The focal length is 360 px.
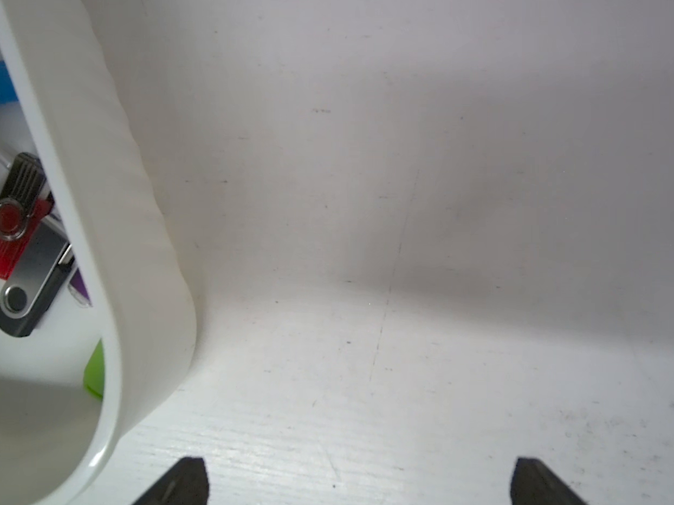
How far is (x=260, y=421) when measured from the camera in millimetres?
167

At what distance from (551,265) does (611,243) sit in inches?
0.98

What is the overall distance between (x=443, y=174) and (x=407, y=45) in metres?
0.053

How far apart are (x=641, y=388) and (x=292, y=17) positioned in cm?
20.8

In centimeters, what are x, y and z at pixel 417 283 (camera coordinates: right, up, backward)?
(3.5, -1.3, -15.7)

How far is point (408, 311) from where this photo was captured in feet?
0.517

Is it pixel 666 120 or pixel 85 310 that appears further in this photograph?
pixel 85 310

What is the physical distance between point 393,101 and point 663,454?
0.587 feet

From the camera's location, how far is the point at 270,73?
0.165m

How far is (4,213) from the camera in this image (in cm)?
17.3

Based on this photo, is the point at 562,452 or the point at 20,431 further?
the point at 20,431

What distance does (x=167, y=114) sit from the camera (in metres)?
0.171

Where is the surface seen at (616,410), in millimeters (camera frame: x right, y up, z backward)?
(117, -62, -147)

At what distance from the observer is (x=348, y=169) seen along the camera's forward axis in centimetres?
16.1

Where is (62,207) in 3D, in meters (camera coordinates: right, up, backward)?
(-0.072, 0.011, -0.098)

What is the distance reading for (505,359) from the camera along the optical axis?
152mm

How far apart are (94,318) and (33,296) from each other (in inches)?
1.03

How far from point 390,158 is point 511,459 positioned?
13.2cm

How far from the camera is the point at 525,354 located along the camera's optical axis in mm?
151

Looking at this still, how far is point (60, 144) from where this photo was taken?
0.102 m
